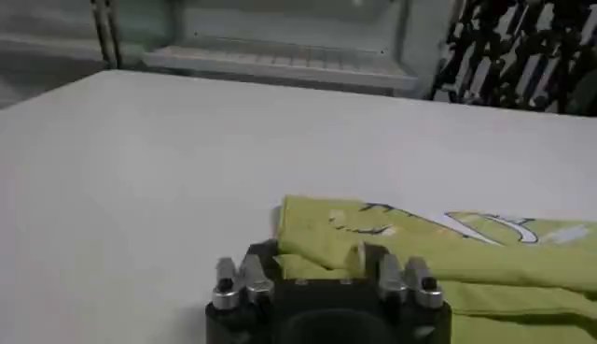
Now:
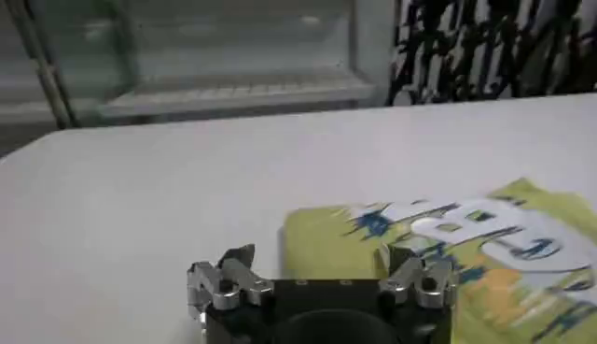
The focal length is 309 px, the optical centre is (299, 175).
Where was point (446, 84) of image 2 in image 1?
[491, 89]
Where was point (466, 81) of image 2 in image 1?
[513, 90]
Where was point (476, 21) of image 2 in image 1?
[537, 28]
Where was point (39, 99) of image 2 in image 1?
[91, 37]
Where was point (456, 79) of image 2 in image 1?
[501, 87]
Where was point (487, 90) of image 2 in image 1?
[531, 102]
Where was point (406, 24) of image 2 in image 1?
[461, 21]
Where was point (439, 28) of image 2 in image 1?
[496, 30]
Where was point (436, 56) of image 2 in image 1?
[486, 59]
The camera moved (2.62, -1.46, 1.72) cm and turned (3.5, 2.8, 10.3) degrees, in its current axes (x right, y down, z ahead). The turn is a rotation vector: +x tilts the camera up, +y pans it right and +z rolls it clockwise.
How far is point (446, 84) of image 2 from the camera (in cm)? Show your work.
Match in image 1: (491, 89)
Lens distortion: small
Corrected for the turn = (491, 89) rotated by (-3.5, -2.8, -10.3) degrees = (452, 81)
Shift in x = 452 - 446 = 6 px, too small to triangulate
Depth ≈ 106.4 cm
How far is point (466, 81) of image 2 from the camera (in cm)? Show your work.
Match in image 1: (513, 90)
Lens distortion: small
Corrected for the turn = (513, 90) rotated by (-3.5, -2.8, -10.3) degrees = (472, 79)
Shift in x = 472 - 466 = 6 px, too small to triangulate
Depth ≈ 117.4 cm
